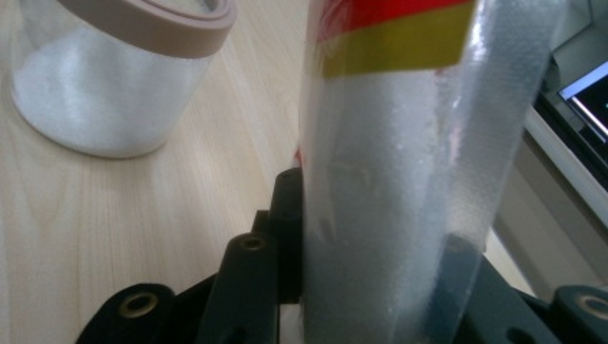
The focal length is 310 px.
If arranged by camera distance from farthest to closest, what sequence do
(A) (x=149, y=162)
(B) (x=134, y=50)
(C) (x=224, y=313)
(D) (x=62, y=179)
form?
(A) (x=149, y=162) > (D) (x=62, y=179) > (B) (x=134, y=50) > (C) (x=224, y=313)

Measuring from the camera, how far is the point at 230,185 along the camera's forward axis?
8.24 inches

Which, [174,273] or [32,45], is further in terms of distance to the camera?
[174,273]

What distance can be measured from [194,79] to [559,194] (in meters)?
1.29

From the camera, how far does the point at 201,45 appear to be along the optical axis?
0.425ft

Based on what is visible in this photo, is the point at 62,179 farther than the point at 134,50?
Yes

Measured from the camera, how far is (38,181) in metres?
0.14

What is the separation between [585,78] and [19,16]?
6.825ft

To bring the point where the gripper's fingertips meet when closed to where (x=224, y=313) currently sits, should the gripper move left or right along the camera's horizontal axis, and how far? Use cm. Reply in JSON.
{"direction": "left", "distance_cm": 2.3}

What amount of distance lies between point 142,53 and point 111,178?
0.07 m

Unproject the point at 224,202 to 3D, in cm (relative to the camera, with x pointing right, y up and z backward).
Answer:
(-5.0, -2.0, -19.8)

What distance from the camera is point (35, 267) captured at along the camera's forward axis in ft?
0.41

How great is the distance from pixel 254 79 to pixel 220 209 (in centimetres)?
15.4

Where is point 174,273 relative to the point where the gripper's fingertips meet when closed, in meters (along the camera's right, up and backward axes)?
(-0.074, -0.044, -0.043)

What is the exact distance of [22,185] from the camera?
0.14 m

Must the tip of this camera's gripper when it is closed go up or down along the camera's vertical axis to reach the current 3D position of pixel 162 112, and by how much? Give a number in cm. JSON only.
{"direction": "up", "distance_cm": 3.7}

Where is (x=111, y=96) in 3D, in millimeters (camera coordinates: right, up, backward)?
(-84, 33, -136)

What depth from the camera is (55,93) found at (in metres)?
0.14

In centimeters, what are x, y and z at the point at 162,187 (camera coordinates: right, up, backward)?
(-8.0, -0.9, -17.8)

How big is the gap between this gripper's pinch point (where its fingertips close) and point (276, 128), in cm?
17.4

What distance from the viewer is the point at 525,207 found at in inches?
43.71

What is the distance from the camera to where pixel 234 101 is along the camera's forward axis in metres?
0.26

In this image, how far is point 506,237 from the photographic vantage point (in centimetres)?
115.9

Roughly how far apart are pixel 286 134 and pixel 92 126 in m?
0.16

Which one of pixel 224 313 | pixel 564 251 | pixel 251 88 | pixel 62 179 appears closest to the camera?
pixel 224 313

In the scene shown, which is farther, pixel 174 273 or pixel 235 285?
pixel 174 273

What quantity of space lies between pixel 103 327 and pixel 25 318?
95mm
